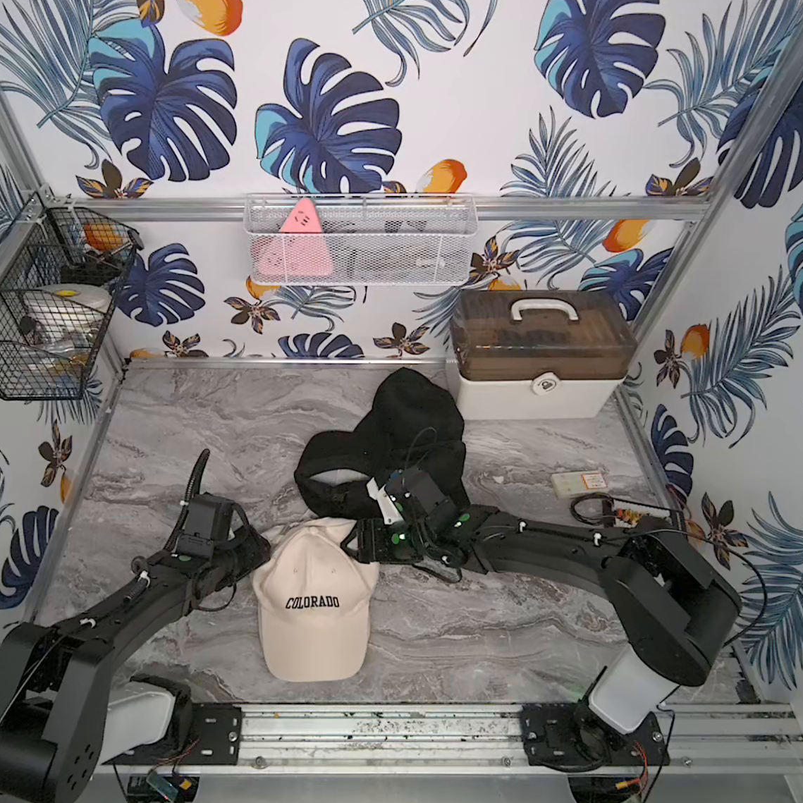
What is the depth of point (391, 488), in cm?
72.8
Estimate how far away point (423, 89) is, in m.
0.811
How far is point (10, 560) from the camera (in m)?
0.886
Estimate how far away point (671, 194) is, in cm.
95.4
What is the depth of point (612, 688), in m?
0.606
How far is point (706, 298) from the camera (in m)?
0.962
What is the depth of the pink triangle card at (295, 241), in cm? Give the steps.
Edges: (295, 206), (295, 276)
True size ≈ 11.6 cm
Size in pixels = 276 − 206 = 70 px
Focal length ≈ 530 px
Distance = focal length × true size ÷ size in pixels = 530 × 11.6 ÷ 70 = 87.8 cm
